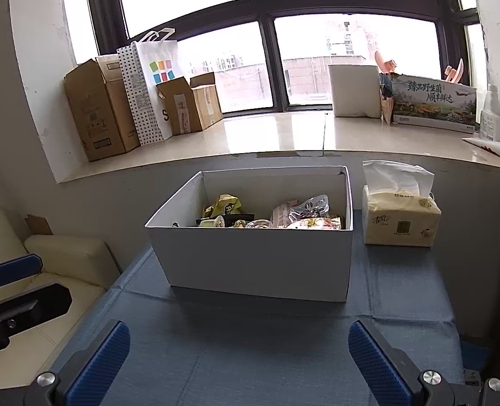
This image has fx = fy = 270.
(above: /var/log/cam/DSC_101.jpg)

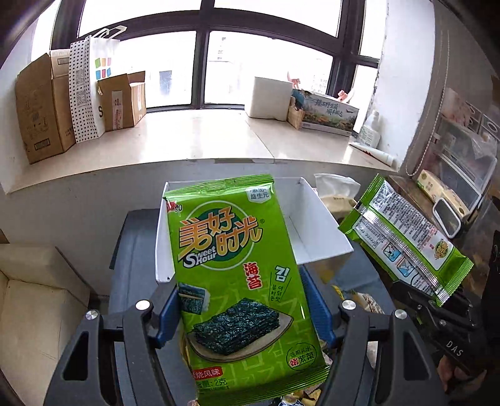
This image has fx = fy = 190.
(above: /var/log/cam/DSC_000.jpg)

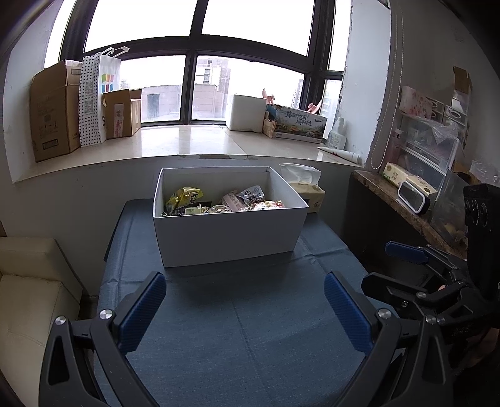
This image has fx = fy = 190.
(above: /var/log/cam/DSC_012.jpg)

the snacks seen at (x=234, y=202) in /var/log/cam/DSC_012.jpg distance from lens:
46.4 cm.
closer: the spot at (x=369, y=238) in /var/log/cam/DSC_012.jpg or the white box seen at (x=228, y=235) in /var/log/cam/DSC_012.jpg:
The white box seen at (x=228, y=235) in /var/log/cam/DSC_012.jpg.
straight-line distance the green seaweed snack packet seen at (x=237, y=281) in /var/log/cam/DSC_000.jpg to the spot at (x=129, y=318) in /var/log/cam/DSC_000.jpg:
5.7 cm.
